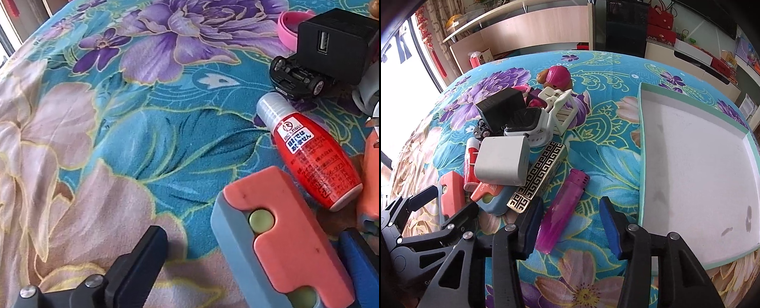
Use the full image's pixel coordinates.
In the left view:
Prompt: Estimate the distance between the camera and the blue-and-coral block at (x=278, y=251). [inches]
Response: 3.4 inches

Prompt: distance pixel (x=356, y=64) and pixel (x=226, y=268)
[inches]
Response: 4.9 inches

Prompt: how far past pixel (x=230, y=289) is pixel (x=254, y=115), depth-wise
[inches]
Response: 2.0 inches

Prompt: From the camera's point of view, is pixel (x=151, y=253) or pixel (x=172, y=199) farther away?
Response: pixel (x=172, y=199)

